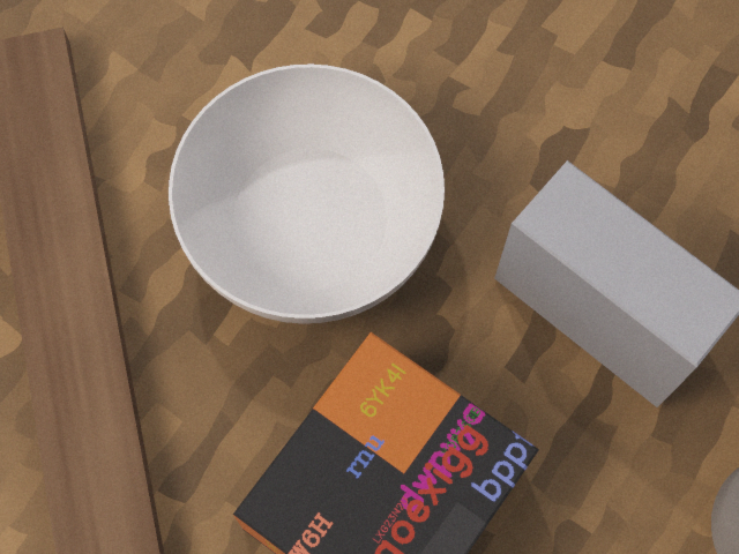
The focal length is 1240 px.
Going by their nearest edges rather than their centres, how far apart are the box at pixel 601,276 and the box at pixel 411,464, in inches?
1.8 inches
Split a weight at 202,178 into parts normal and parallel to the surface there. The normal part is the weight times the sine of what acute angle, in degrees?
39°
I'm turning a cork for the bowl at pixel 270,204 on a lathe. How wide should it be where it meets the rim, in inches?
3.5 inches
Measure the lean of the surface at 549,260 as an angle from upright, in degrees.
1°
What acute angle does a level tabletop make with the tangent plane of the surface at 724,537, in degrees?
89°
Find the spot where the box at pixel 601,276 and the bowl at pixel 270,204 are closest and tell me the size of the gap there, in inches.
0.9 inches
